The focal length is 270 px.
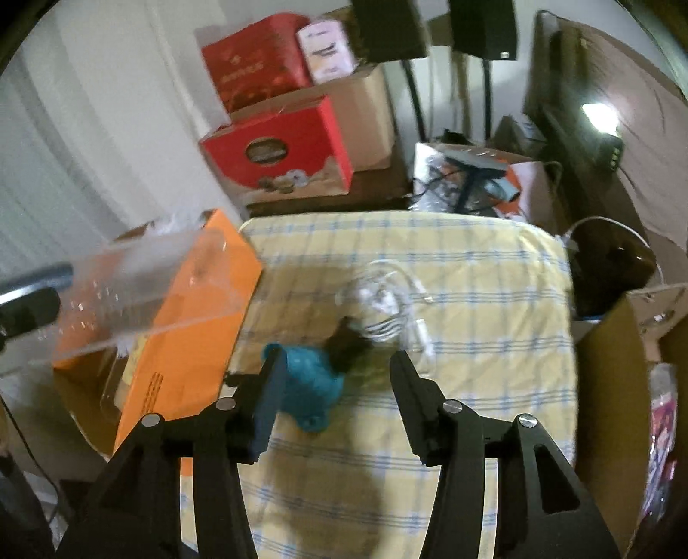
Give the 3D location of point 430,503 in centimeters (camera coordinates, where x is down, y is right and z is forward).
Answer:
(15.3, 6.5, 12.9)

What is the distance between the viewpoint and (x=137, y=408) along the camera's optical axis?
0.423 ft

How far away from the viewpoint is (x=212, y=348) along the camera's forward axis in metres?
0.212

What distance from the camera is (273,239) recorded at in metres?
0.319

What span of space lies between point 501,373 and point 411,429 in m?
0.137

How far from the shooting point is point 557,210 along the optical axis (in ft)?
1.406

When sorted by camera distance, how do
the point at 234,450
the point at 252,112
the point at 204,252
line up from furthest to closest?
the point at 252,112, the point at 204,252, the point at 234,450

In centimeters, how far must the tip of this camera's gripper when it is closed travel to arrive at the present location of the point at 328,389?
6.7

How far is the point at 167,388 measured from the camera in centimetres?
15.9

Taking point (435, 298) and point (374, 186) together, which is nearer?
point (435, 298)

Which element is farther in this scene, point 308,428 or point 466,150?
point 466,150

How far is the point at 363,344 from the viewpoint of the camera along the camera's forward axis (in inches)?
7.92

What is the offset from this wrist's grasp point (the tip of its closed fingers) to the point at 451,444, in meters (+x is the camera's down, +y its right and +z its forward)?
(0.008, 0.031, -0.070)

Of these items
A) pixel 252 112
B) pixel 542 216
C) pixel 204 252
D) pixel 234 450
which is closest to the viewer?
pixel 234 450

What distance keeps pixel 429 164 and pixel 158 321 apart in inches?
22.95

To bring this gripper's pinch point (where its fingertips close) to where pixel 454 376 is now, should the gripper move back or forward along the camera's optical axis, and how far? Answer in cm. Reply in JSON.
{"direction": "forward", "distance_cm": 5.1}

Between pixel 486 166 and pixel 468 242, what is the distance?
34.2 centimetres

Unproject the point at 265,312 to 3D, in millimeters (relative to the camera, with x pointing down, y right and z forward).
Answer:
(28, -74, 260)

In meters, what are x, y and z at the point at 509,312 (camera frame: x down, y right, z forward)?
(0.024, 0.148, 0.192)

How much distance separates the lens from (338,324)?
0.764 ft

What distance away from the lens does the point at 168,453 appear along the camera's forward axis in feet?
0.180

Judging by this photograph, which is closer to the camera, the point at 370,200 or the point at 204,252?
the point at 204,252

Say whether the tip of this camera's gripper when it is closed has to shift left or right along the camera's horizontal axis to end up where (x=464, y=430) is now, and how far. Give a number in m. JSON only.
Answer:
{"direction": "right", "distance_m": 0.035}

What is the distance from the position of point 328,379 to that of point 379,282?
10.4cm

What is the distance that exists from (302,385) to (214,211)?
168mm

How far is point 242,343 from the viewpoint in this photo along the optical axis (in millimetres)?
246

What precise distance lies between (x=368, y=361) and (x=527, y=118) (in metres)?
0.937
